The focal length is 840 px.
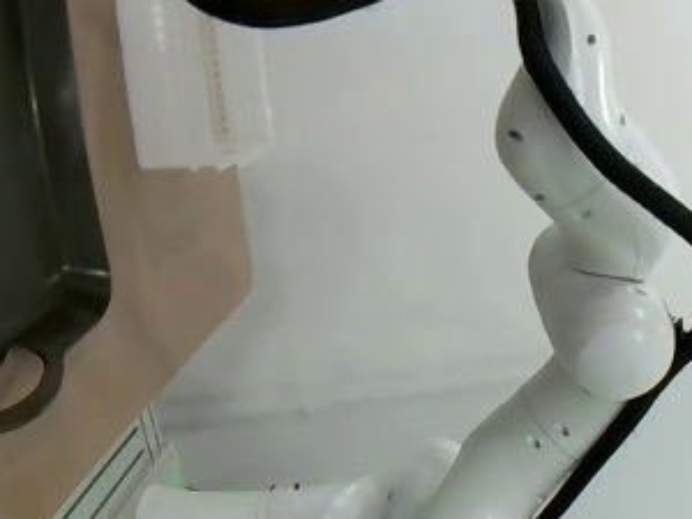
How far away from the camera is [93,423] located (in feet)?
1.875

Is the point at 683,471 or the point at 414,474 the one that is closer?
the point at 414,474

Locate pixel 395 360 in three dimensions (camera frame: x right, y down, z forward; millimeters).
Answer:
(103, 213, 1753)

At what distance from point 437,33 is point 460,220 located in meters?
0.371

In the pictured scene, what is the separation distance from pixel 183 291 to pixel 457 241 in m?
0.956

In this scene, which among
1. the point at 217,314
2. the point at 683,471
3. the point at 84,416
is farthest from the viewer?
the point at 683,471

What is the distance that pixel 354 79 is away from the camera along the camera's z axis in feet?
5.260

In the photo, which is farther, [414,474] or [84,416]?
[414,474]

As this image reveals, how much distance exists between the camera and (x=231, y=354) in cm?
179.8

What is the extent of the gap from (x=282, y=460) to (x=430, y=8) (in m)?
1.007

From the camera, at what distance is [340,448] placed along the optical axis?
180.9cm

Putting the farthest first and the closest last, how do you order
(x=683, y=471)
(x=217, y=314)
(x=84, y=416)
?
(x=683, y=471)
(x=217, y=314)
(x=84, y=416)

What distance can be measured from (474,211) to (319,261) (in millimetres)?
330

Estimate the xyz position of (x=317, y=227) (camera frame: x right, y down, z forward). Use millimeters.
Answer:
(-60, -66, 1695)

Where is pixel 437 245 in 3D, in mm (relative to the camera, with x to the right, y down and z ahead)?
(181, -29, 1674)

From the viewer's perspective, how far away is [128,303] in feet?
2.165

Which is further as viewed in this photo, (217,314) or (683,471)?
(683,471)

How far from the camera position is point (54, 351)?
48.9 cm

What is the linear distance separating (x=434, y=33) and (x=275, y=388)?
81.3 cm

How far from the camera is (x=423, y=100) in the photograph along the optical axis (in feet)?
5.225

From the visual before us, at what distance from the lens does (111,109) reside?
66.1 cm

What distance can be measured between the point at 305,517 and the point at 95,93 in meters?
0.525

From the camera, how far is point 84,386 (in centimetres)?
56.7
